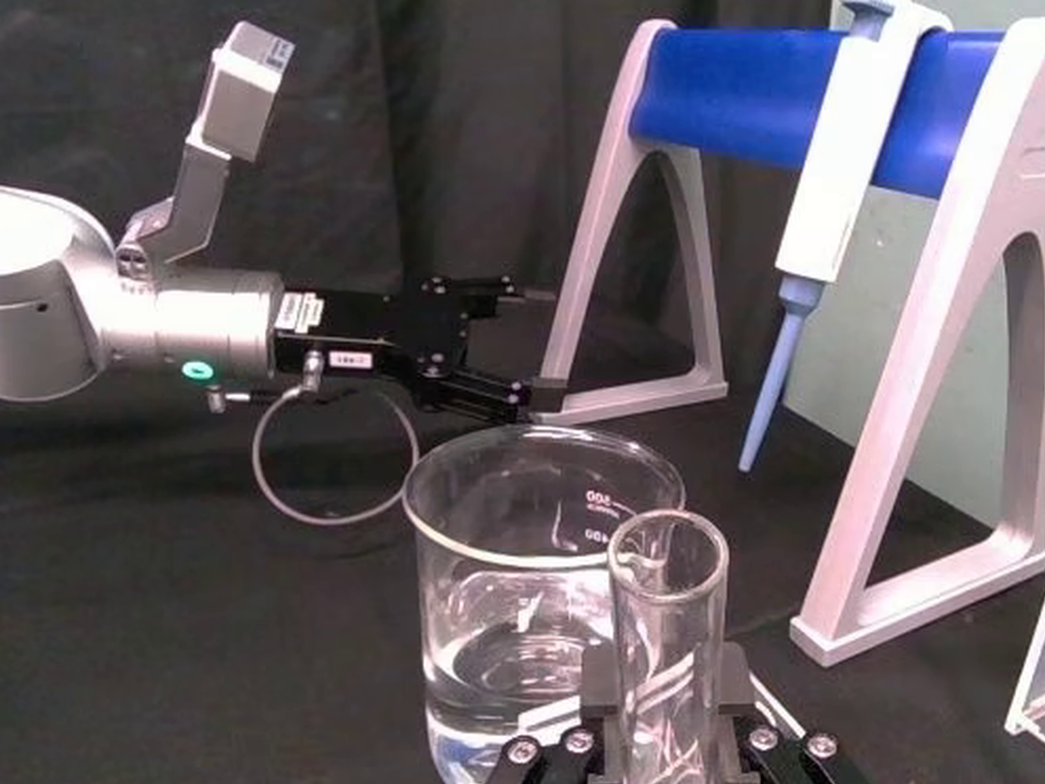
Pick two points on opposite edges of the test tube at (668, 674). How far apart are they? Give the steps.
True size ~ 1.5 cm
Edge pixels: (620, 674), (717, 674)
Size in the image = 717 - 620 = 97 px
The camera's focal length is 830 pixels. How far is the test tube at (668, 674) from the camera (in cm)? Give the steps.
Distance from the camera = focal length * true size / size in the image = 830 * 1.5 / 97 = 12.8 cm
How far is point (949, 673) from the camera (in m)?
0.380
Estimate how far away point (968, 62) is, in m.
0.340
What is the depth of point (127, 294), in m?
0.393
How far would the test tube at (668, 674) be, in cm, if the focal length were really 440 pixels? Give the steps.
Distance from the camera = focal length * true size / size in the image = 440 * 1.5 / 97 = 6.8 cm
